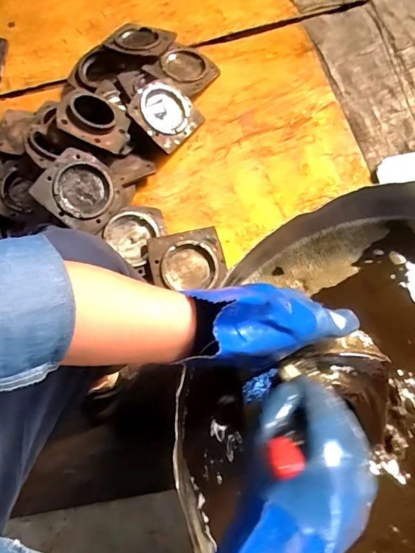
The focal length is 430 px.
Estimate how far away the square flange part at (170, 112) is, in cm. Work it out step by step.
Edge pixels: (137, 88), (186, 140)
Actual span ≈ 18.0 cm
Apparent span = √((186 − 137)² + (140 − 88)²) = 71 px
Distance = focal length × actual span ÷ apparent span = 430 × 18.0 ÷ 71 = 109.0 cm
